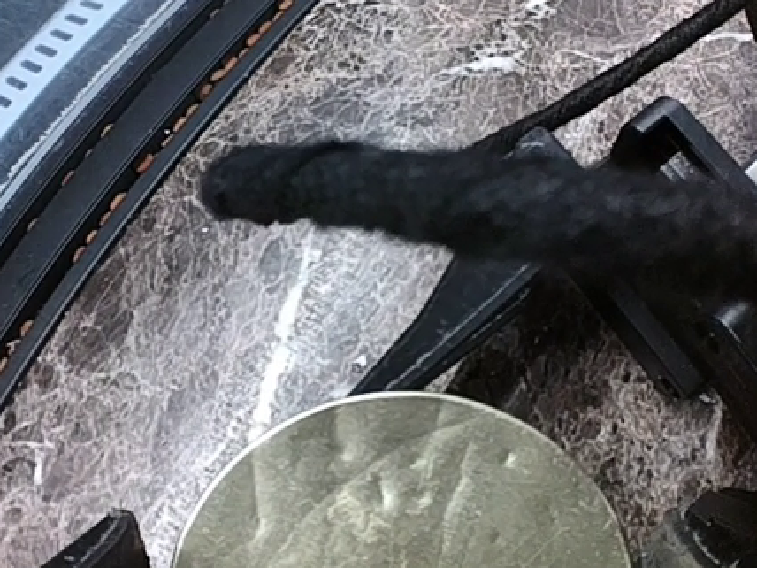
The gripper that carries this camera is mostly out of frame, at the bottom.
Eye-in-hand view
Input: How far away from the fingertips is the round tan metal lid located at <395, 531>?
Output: around 0.6 centimeters
